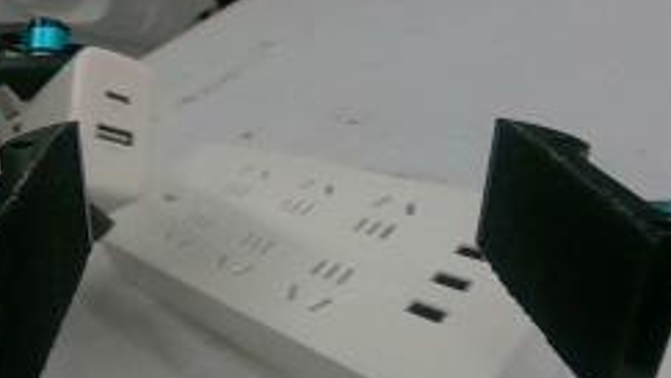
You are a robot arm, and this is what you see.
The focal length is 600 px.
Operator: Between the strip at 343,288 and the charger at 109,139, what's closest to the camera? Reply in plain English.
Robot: It looks like the charger is nearer.
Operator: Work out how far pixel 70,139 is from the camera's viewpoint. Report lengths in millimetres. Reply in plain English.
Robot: Pixel 70,139 sits about 100 mm away.
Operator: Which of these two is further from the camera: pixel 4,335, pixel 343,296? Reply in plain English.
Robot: I think pixel 343,296.
